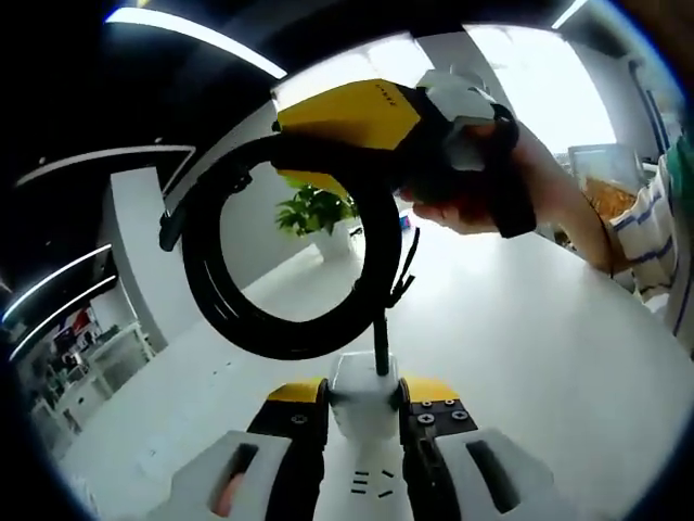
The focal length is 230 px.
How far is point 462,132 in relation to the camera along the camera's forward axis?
0.090m

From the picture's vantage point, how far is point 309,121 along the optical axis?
0.065 meters

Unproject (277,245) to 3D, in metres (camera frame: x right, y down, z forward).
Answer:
(-0.912, -0.327, 2.478)

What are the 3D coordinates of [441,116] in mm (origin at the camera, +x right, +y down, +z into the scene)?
(34, -65, 74)

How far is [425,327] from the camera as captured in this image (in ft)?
0.872

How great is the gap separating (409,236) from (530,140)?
2.314 feet

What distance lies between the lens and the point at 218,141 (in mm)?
2157

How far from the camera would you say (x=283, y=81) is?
1840 millimetres

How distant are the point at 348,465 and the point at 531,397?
143 millimetres

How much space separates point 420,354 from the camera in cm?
22.3

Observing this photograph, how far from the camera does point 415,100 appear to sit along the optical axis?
7.0 cm

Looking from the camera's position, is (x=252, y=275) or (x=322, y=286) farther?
(x=252, y=275)

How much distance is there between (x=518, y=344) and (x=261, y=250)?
270.7 cm

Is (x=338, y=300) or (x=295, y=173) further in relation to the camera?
(x=338, y=300)

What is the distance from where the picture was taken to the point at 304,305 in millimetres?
511

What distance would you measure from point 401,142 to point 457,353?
19.5cm

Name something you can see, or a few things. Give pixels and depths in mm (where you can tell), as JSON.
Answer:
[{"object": "white charger", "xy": [363, 385], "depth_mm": 100}, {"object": "coiled black cable", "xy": [277, 261]}, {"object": "white counter", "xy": [521, 358], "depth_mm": 154}]

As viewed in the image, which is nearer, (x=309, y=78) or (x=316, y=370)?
(x=316, y=370)
